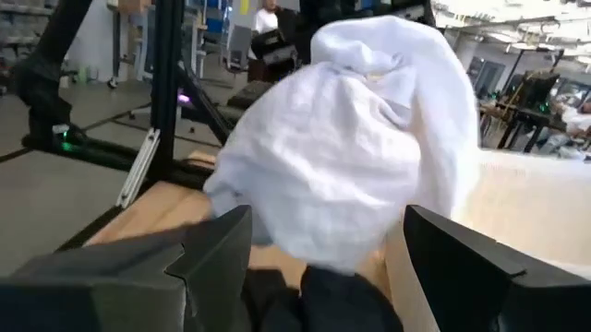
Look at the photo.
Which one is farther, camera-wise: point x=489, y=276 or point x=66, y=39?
Point x=66, y=39
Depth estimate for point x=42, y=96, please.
About 53.9 centimeters
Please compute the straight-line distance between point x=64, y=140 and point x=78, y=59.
About 353.2 centimeters
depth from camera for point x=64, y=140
About 60.0 centimeters
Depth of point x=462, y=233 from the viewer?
About 7.9 centimeters
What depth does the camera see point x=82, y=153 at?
About 60.4 centimeters
